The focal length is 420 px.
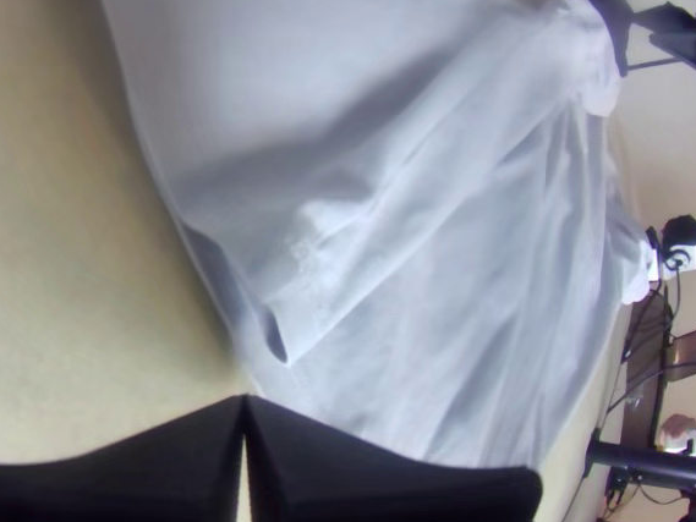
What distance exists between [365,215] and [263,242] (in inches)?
1.35

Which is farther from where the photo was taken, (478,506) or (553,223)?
(553,223)

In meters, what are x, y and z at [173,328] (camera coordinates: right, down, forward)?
(-0.047, 0.018, 0.105)

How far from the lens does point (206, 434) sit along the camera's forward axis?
67 mm

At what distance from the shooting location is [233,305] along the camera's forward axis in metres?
0.112

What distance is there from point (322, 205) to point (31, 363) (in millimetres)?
89

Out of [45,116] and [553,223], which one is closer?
[45,116]

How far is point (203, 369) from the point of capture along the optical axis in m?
0.111

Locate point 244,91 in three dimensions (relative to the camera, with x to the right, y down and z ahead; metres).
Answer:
(-0.030, -0.054, 0.123)

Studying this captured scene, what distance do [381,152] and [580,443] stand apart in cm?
42.8

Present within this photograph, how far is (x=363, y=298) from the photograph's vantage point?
0.139 meters

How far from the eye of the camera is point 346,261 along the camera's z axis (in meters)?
0.128

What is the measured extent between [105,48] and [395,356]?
14.4 centimetres

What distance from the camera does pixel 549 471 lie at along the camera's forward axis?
1.040 ft

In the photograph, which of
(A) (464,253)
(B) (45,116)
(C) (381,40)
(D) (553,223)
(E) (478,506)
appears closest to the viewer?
(E) (478,506)

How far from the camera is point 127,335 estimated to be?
0.096 meters

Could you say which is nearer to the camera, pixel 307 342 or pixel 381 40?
pixel 307 342

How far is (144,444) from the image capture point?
0.185 ft

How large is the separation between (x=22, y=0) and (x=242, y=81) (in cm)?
7.5

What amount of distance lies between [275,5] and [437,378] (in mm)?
163

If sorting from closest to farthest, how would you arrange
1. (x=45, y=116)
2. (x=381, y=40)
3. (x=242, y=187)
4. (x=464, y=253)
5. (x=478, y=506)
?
(x=478, y=506) → (x=45, y=116) → (x=242, y=187) → (x=381, y=40) → (x=464, y=253)

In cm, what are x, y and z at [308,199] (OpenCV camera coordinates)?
(-1.1, -1.8, 12.1)

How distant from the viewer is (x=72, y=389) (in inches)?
3.35
